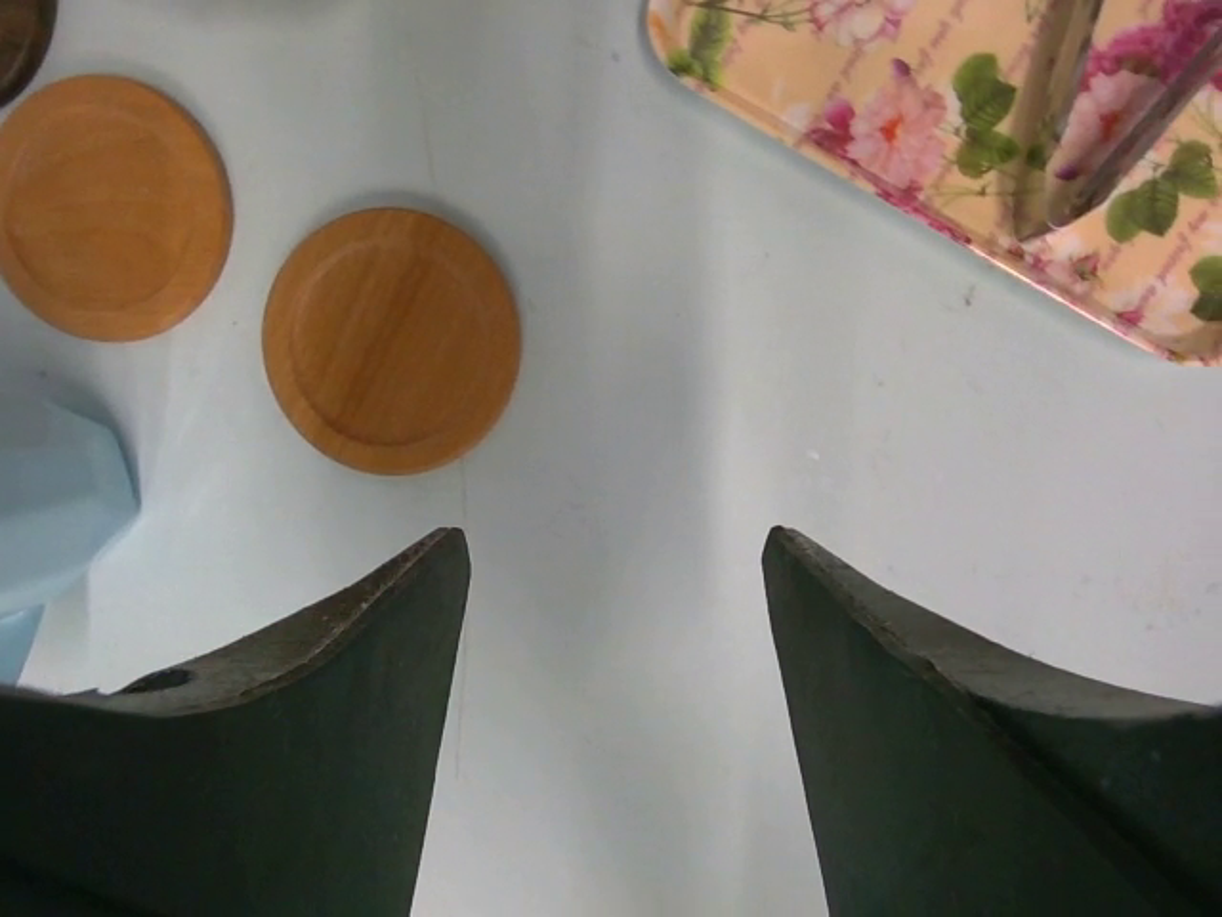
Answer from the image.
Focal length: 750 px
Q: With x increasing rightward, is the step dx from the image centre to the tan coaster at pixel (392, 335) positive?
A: No
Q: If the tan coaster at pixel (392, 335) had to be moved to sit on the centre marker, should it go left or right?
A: Right
